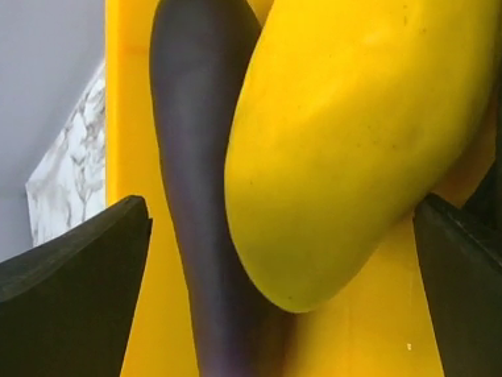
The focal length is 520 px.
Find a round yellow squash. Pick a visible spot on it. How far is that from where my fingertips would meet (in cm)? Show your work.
Where the fingertips would meet: pixel (280, 208), depth ~ 14.9 cm
Round yellow squash: pixel (372, 70), depth ~ 10.7 cm
Ahead = object depth - fingertip depth = 10.7 - 14.9 = -4.2 cm
Right of the fingertips ~ 2.1 cm
Down from the fingertips ~ -3.4 cm
Total distance = sqrt(ahead**2 + right**2 + down**2) = sqrt((-4.2)**2 + 2.1**2 + (-3.4)**2) = 5.8 cm
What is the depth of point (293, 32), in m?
0.115
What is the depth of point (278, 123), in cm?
11.5
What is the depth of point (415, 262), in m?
0.165
